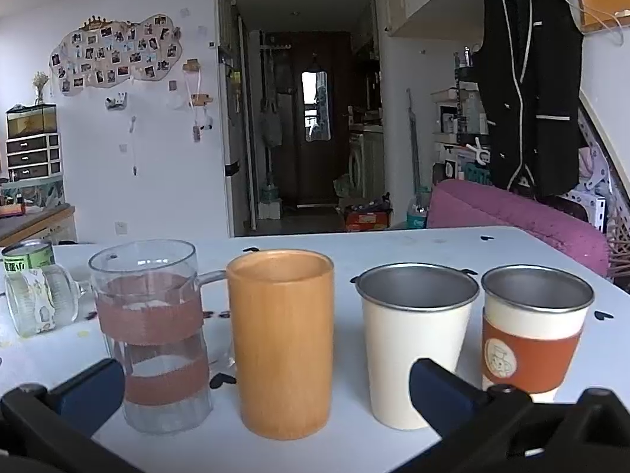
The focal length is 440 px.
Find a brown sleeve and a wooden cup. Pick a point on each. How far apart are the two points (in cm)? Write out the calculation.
Brown sleeve: pixel (542, 360), depth ≈ 23.8 cm
Wooden cup: pixel (282, 343), depth ≈ 26.6 cm
Difference across the image ≈ 16.7 cm
Depth difference = 26.6 − 23.8 = 2.8 cm
Distance = √(difference across the image² + depth difference²) = √(16.7² + 2.8²) = 16.9 cm
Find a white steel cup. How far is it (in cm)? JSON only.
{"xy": [415, 343], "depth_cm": 25.6}
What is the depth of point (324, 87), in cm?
445.9
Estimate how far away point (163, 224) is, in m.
2.798
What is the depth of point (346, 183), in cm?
435.3
